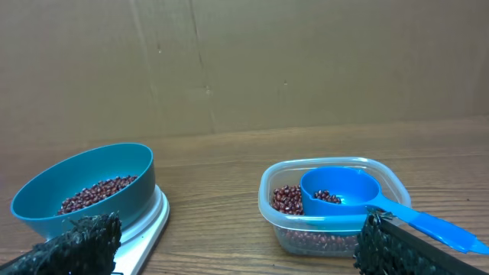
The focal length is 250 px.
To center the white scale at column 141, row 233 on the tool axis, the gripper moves 133 mm to the left and 179 mm down.
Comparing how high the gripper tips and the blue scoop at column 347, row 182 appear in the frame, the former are lower.
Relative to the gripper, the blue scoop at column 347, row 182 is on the right.
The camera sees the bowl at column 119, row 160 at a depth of 401 mm.
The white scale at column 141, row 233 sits 324 mm from the camera.
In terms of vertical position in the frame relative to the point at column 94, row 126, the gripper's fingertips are further down.
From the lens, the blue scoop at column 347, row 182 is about 320 mm away.
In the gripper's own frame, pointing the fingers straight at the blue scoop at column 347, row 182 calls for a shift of 134 mm to the right and 116 mm down.
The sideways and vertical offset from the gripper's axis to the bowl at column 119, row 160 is 202 mm to the left and 130 mm down.
